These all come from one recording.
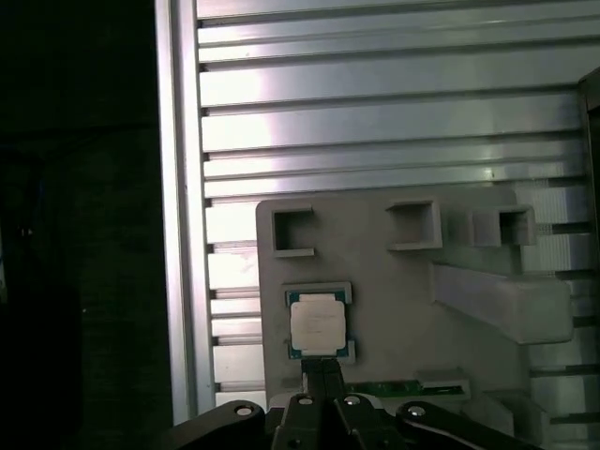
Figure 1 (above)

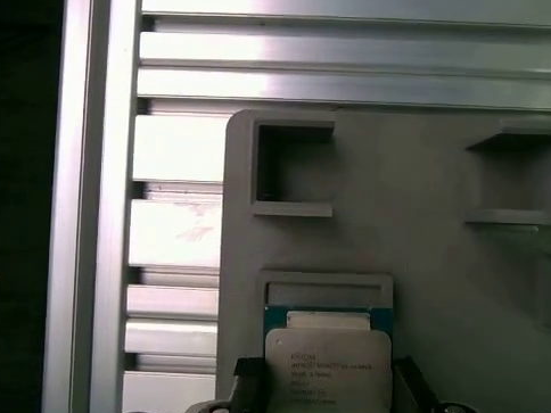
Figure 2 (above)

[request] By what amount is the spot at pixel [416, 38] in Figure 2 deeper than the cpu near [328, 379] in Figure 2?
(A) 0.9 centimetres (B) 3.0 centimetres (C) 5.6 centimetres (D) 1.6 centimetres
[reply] (C)
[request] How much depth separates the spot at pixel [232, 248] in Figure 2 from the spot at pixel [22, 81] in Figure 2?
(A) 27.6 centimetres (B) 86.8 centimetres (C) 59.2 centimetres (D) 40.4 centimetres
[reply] (B)
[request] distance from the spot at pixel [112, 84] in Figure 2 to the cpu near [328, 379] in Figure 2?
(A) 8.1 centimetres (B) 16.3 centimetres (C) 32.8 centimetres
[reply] (B)
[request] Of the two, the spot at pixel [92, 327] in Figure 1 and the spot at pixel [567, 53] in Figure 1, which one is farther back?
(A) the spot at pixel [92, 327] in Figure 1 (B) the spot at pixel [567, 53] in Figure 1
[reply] (A)
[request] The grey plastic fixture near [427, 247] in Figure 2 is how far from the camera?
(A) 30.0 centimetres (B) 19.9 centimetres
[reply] (B)
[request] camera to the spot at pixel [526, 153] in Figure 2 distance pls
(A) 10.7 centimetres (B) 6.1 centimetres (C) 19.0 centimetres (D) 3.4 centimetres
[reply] (C)
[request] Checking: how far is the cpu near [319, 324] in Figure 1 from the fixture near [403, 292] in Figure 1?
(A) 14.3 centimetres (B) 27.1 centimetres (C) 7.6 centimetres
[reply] (C)
